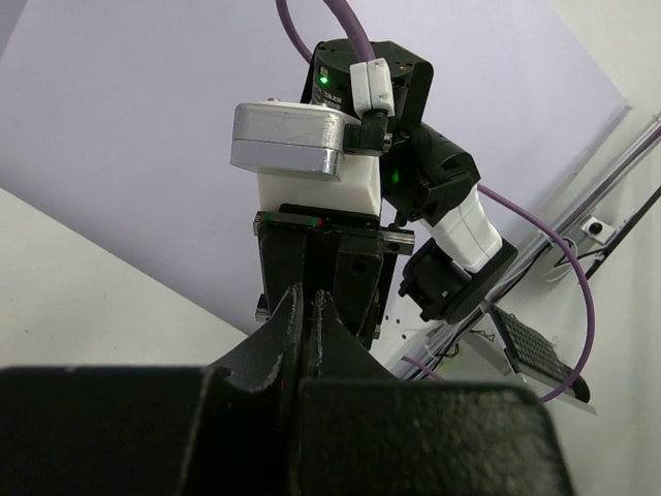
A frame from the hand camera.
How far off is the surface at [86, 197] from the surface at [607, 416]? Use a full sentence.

Measured point to point, the surface at [607, 416] and the surface at [86, 197] are 151.4 centimeters apart.

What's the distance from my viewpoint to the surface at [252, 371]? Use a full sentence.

The camera sees the surface at [252, 371] at a depth of 7.6 centimeters.

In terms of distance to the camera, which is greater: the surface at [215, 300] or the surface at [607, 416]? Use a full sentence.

Ranking the surface at [215, 300] and the surface at [607, 416] by depth, the farther comes out as the surface at [607, 416].

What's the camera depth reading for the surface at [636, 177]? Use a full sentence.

From where the picture was taken, the surface at [636, 177] is about 93.4 centimeters away.

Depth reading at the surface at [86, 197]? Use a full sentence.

By my estimate, the surface at [86, 197] is 77.5 centimeters from the camera.

